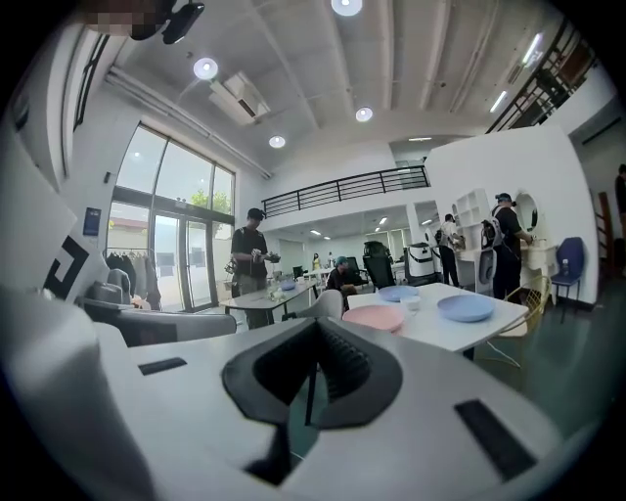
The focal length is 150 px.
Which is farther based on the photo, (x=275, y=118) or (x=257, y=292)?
(x=275, y=118)

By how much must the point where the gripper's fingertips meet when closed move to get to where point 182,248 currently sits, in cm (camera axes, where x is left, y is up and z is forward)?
(327.2, 6.1, 272.9)

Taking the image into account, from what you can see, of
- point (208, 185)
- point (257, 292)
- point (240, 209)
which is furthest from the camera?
point (240, 209)

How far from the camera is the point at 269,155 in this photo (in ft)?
18.80

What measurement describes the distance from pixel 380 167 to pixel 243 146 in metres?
4.97

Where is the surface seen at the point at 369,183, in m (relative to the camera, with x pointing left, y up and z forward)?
(-1.722, 2.187, 4.601)

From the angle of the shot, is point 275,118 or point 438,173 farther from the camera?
point 275,118

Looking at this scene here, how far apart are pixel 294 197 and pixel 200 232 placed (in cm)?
340.8

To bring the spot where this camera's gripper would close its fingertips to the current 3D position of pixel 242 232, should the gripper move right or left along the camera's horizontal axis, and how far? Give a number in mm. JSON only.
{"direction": "left", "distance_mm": 959}

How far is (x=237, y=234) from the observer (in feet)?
5.71

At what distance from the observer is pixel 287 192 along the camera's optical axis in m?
5.51

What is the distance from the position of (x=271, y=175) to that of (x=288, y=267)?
4.26m

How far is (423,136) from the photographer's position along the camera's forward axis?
13.083ft

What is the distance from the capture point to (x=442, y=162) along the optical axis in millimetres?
2879

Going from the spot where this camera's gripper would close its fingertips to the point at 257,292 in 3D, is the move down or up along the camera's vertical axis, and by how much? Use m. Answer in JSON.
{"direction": "down", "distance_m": 0.450}

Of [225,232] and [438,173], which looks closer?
[438,173]

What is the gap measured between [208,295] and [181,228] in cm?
187.9

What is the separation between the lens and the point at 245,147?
4.58m

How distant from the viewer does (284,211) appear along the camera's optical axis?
5.50 metres

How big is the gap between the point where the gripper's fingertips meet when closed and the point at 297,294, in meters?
1.37

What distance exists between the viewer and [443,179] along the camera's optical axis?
3.07 m

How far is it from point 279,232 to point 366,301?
631.0 cm

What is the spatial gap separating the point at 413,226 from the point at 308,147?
486.8 centimetres

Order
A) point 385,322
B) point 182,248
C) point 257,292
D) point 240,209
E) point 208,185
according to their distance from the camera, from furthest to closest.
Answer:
1. point 240,209
2. point 208,185
3. point 182,248
4. point 257,292
5. point 385,322

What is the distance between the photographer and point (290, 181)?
5.47m

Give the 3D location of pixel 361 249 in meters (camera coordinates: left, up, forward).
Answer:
(-2.386, -0.037, 7.949)

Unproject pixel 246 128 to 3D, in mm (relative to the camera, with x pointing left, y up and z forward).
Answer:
(2585, 4356, 4197)
